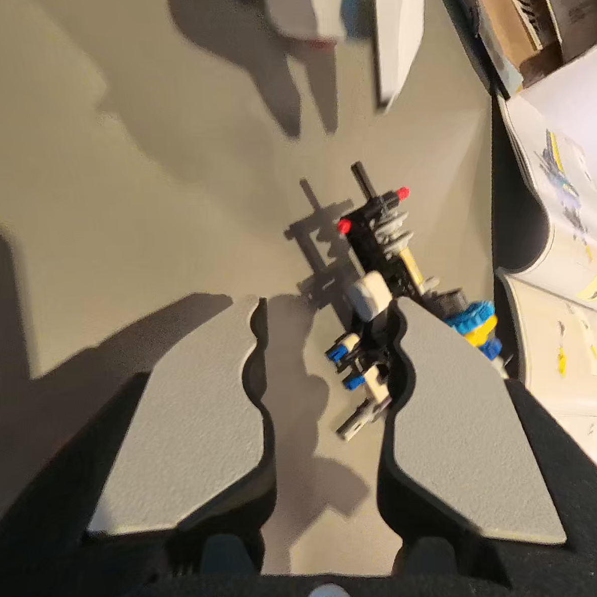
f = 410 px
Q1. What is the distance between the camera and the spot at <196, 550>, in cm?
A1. The spot at <196, 550> sits about 6.4 centimetres away.

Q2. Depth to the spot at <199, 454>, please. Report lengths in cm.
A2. That's 7.3 centimetres.

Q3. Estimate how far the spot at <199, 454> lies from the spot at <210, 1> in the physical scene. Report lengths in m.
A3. Somewhere around 0.200 metres.

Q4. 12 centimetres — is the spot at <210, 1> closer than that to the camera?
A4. No

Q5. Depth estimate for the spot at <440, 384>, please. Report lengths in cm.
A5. 8.8 centimetres or so.

